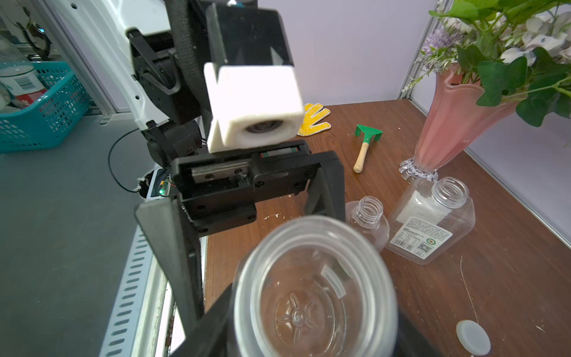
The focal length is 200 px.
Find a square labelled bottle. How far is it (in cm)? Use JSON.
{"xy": [433, 217], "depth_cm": 28.8}
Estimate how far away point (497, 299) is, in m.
0.341
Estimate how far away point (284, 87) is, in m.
0.069
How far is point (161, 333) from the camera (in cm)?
29.2
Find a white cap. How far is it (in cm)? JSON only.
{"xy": [473, 336], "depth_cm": 30.2}
